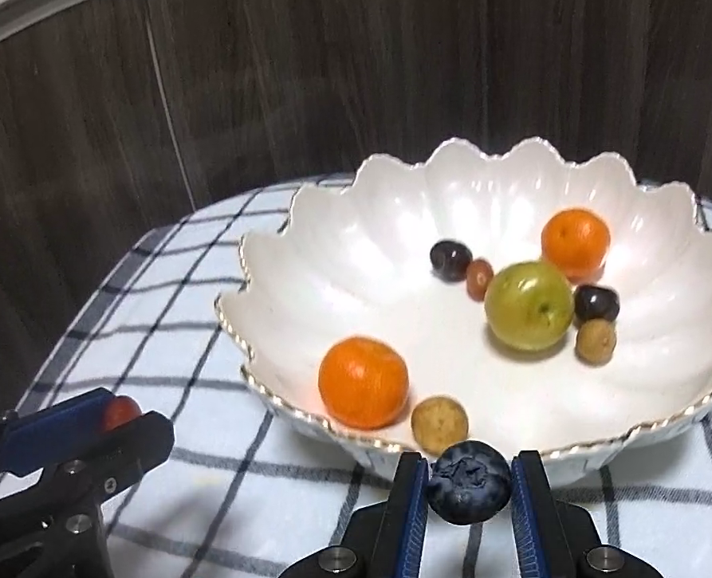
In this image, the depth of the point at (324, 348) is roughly 0.28 meters.
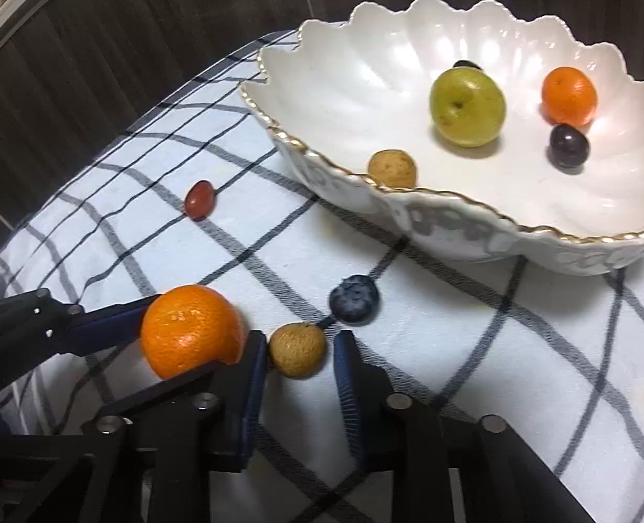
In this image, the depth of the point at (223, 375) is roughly 0.09 meters.
